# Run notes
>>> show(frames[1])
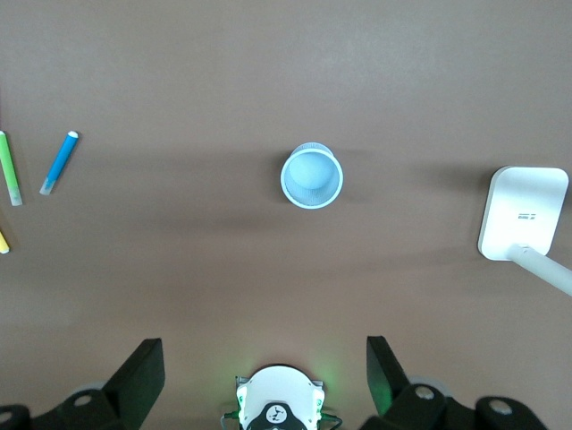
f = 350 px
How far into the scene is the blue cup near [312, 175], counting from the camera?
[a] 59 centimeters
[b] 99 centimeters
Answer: [a]
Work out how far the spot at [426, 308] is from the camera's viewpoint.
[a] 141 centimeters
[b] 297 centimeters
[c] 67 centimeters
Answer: [c]
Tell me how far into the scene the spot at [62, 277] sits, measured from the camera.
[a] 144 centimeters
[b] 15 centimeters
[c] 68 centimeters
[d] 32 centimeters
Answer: [c]
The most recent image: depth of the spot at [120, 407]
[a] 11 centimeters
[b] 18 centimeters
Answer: [a]
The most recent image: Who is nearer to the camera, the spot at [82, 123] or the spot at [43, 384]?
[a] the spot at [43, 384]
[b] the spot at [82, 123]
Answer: [b]
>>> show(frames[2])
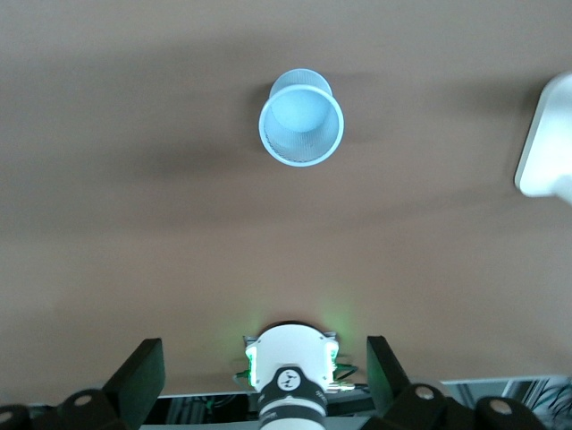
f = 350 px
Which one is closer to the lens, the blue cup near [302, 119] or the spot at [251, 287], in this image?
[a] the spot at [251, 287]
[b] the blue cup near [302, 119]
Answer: [b]
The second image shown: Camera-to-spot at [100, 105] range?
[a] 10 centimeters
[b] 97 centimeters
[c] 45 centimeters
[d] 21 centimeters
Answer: [c]
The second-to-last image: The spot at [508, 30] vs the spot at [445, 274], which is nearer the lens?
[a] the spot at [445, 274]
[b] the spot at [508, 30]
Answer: [b]
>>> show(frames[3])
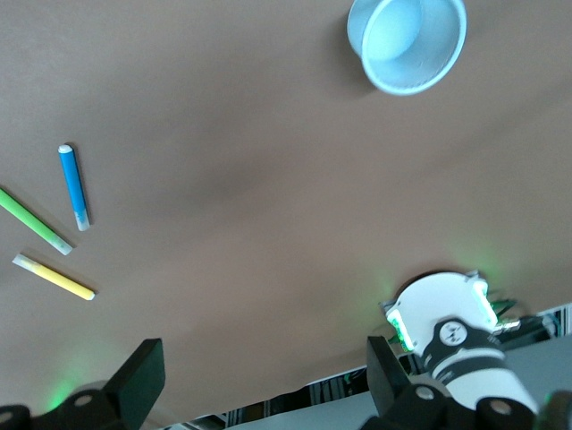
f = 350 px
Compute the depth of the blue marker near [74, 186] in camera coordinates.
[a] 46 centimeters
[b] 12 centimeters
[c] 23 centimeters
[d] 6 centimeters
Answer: [a]
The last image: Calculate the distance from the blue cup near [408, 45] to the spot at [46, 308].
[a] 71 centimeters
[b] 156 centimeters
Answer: [a]
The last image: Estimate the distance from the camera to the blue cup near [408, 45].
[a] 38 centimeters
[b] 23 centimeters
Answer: [a]
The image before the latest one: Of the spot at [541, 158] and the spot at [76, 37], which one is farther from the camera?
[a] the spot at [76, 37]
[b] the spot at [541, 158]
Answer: [b]
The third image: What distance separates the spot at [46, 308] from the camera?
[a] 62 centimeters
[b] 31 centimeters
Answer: [a]
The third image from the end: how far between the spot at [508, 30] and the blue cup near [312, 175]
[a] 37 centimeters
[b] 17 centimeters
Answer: [a]
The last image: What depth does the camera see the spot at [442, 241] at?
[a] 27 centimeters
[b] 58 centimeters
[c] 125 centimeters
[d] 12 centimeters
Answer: [b]
